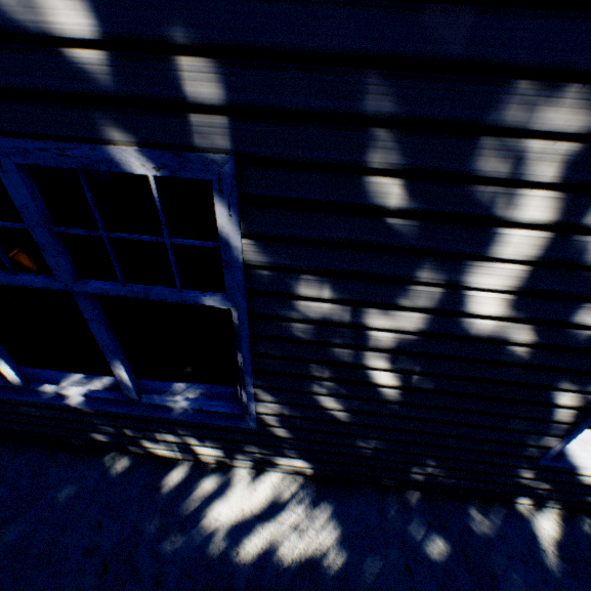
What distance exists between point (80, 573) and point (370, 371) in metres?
2.68

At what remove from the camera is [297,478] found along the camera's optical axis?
3.07 m

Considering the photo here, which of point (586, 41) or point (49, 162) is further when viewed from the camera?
point (49, 162)

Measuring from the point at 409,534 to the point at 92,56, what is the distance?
11.9 feet

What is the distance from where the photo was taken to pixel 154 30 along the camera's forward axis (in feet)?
3.33

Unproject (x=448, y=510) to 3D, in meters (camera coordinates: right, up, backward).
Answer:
(1.35, -1.89, -2.90)

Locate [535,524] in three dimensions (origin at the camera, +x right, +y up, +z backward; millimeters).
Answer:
(2075, -1976, -2836)

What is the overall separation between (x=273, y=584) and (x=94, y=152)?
3.05m

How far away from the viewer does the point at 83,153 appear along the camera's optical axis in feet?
4.24

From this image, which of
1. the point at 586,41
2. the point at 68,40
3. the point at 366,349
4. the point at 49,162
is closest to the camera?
the point at 586,41

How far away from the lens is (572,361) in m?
1.73

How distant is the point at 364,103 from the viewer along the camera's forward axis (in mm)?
1072

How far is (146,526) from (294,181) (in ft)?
9.95

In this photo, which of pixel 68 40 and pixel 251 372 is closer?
pixel 68 40

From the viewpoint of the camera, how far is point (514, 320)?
62.7 inches

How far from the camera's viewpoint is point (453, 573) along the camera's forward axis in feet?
8.49

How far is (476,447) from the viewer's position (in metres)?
2.41

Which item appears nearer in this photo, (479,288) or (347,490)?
(479,288)

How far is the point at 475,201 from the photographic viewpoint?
4.06 feet

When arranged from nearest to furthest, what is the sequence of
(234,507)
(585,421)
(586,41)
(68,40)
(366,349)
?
1. (586,41)
2. (68,40)
3. (366,349)
4. (585,421)
5. (234,507)

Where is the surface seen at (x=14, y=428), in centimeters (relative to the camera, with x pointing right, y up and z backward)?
(-259, -123, -314)

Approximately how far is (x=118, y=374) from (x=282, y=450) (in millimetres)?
1430

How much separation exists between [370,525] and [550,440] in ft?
5.16
